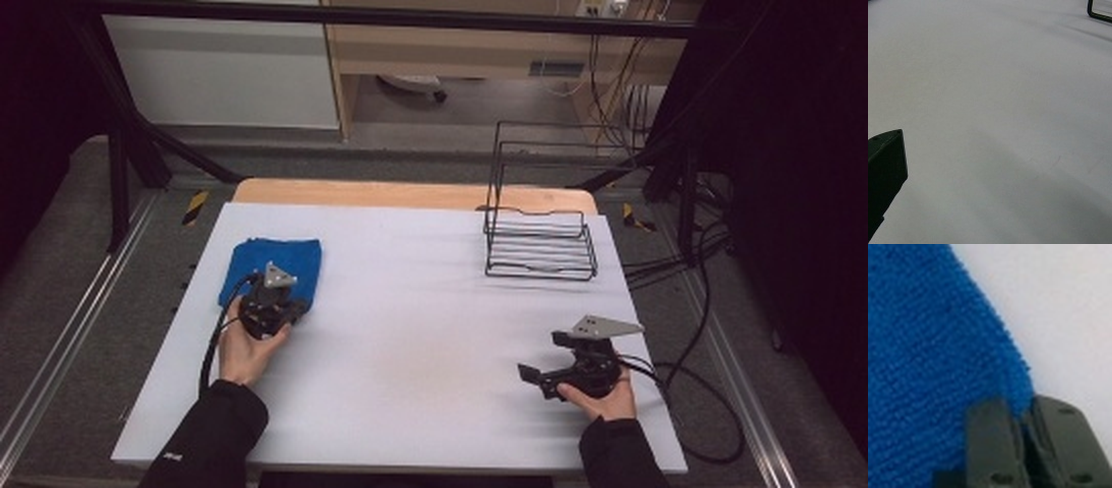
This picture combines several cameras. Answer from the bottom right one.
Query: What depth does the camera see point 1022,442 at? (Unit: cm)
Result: About 9 centimeters
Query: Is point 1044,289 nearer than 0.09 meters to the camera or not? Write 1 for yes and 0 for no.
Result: 0
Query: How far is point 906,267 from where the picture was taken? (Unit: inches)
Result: About 5 inches
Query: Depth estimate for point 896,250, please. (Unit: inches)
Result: About 5 inches
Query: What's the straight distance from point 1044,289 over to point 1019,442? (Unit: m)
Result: About 0.06 meters
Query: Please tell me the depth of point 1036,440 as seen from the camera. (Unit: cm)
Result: About 9 centimeters
